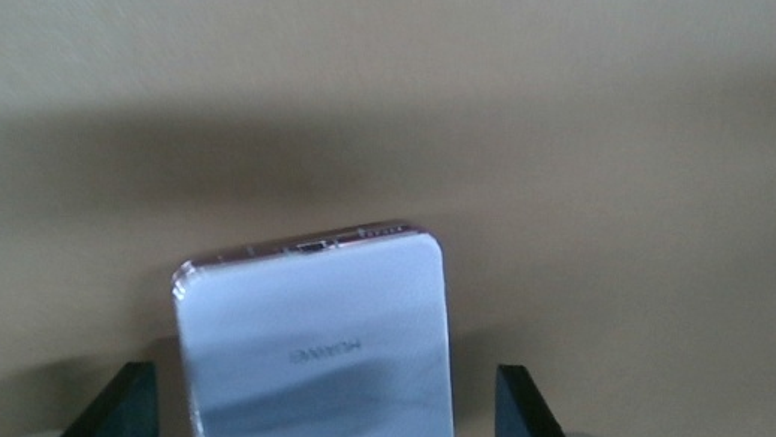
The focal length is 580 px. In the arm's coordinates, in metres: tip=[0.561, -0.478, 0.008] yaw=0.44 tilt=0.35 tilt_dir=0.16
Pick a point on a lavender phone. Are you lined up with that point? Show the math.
Lavender phone: at (316, 371)
Where the gripper would land: (327, 378)
Offset right in the picture ≈ -0.006 m
Offset up in the picture ≈ 0.011 m
Picture right, in the arm's axes = (cos(yaw), sin(yaw)) = (cos(0.44), sin(0.44)) = (0.905, 0.426)
Picture up, in the arm's axes = (-sin(yaw), cos(yaw)) = (-0.426, 0.905)
Move = offset right × picture right + offset up × picture up = -0.006 × (0.905, 0.426) + 0.011 × (-0.426, 0.905) = (-0.010, 0.007) m
Target = tip + move = (0.561, -0.478) + (-0.010, 0.007) = (0.551, -0.471) m
Distance to move = √((-0.010)² + 0.007²) = 0.012 m
Lined up (within 0.02 m)? 0.012 < 0.02, so yes
